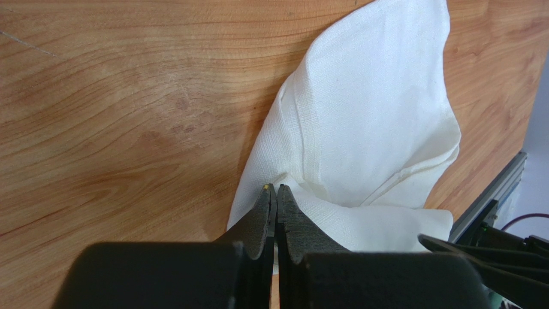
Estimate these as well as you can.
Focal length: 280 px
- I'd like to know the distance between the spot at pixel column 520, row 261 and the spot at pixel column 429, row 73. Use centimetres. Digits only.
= 15.7
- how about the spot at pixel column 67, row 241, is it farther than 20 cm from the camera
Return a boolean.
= false
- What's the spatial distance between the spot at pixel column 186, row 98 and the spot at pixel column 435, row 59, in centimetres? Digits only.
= 21.8
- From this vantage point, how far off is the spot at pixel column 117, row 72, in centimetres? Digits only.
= 10.1
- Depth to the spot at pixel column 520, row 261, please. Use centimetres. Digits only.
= 19.0
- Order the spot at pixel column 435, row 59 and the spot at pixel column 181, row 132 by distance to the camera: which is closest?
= spot at pixel column 181, row 132
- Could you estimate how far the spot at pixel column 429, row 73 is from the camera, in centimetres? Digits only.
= 23.9
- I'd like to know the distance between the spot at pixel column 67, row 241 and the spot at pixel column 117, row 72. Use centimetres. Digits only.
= 6.7
